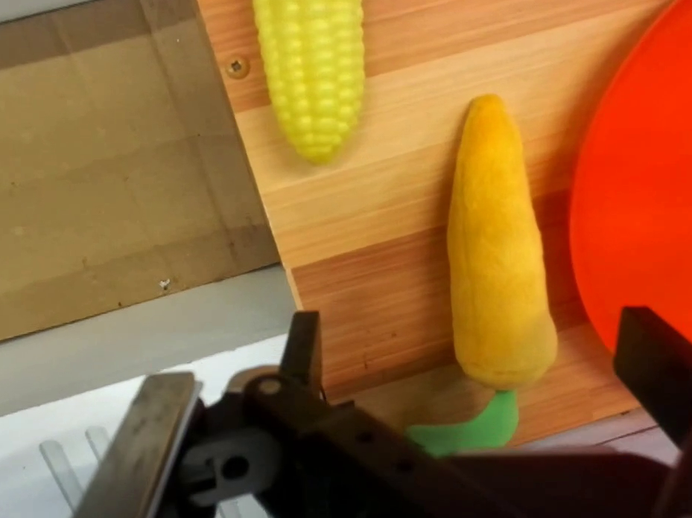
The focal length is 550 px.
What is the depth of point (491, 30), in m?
0.195
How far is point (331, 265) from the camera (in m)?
0.212
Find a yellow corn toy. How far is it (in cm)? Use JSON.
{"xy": [310, 28], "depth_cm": 16.3}
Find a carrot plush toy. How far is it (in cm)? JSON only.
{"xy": [502, 322], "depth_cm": 19.5}
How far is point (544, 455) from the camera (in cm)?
9.6
